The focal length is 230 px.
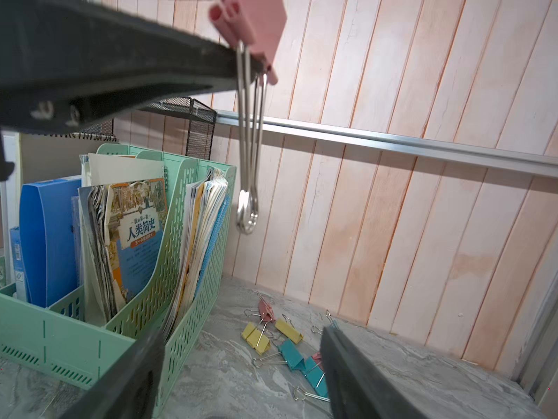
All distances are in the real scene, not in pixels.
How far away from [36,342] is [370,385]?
0.397 metres

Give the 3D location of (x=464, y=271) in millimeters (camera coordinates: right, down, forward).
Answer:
(369, 117, 542)

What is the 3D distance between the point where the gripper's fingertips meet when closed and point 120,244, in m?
0.288

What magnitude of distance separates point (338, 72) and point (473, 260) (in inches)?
18.02

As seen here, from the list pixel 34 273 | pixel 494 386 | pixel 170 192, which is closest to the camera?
pixel 34 273

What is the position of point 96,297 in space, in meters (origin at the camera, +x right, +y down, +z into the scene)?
(-0.252, 0.113, 0.289)

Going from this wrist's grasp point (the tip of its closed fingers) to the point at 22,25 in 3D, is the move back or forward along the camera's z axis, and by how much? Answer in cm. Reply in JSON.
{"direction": "back", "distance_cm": 5.7}

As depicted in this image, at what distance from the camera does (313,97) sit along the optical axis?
565 millimetres

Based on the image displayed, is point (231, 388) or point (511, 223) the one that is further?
point (511, 223)

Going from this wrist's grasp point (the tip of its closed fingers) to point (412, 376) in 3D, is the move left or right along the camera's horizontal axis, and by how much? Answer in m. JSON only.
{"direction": "right", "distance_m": 0.248}

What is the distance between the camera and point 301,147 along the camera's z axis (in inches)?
23.08

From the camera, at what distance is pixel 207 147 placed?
0.611m

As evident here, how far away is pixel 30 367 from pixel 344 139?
0.635 metres

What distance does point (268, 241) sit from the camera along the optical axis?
632 mm

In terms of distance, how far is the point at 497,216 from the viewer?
0.519 metres

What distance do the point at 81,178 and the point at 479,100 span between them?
68.5 centimetres

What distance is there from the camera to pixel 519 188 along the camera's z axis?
1.660ft

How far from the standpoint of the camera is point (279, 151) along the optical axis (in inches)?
23.60

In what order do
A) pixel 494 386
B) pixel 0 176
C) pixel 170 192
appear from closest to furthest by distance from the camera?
1. pixel 0 176
2. pixel 170 192
3. pixel 494 386

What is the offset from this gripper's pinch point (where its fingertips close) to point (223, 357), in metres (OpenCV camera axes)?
(-0.079, 0.177, 0.285)

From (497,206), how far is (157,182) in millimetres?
640

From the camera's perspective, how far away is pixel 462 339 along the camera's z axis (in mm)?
555

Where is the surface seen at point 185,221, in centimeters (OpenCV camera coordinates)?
(-12.0, 1.4, 28.2)

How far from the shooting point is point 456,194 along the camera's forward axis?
0.530 meters

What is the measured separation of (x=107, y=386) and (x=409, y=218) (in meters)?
0.591

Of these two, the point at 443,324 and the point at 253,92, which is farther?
the point at 443,324

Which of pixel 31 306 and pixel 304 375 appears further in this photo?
pixel 304 375
